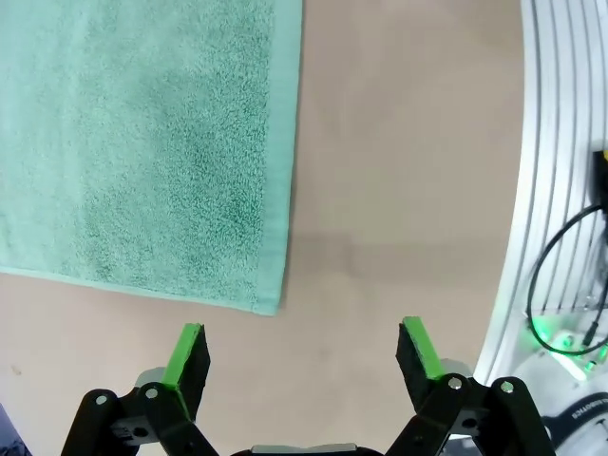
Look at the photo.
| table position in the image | (399, 189) |
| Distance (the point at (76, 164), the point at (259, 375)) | 21.9 cm |
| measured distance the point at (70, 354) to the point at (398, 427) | 32.2 cm |
